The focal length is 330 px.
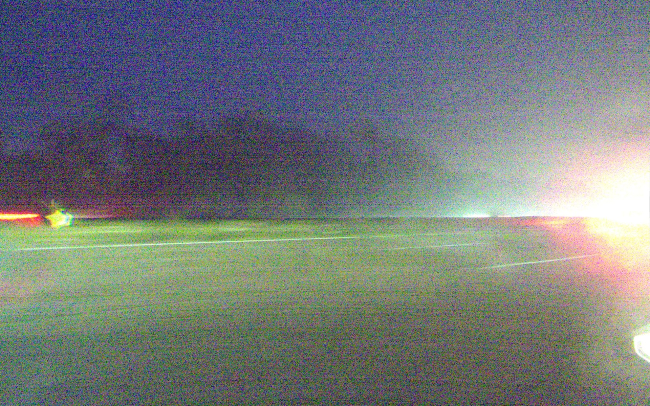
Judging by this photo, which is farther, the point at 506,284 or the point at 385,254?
the point at 385,254

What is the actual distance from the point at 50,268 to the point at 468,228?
817 inches

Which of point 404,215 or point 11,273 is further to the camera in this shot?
point 404,215

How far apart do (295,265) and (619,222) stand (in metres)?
29.8

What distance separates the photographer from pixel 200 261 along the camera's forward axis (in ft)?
26.5

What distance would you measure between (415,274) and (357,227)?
9775 millimetres

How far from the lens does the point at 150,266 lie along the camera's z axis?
746cm

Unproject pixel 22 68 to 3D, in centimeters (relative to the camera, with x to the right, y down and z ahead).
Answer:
(-105, -45, 114)

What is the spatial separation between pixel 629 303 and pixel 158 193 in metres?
41.9

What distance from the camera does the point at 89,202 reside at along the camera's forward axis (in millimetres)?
33303

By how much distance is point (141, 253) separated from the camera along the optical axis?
9111 mm

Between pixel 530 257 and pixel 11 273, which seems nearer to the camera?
pixel 11 273

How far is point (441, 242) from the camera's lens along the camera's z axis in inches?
519

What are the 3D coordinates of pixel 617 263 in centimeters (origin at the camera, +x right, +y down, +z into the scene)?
(819, 157, 941)

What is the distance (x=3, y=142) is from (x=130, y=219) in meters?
12.2

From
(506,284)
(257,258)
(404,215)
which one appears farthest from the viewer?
(404,215)

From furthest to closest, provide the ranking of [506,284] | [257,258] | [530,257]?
[530,257], [257,258], [506,284]

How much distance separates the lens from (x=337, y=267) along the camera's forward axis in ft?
26.2

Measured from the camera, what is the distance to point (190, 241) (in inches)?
475

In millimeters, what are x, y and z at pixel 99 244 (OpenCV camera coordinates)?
(-7352, 1201, 10750)

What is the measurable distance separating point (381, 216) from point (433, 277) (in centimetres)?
1091

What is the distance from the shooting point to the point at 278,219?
1486 centimetres

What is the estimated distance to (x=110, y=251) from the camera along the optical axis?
9202 millimetres
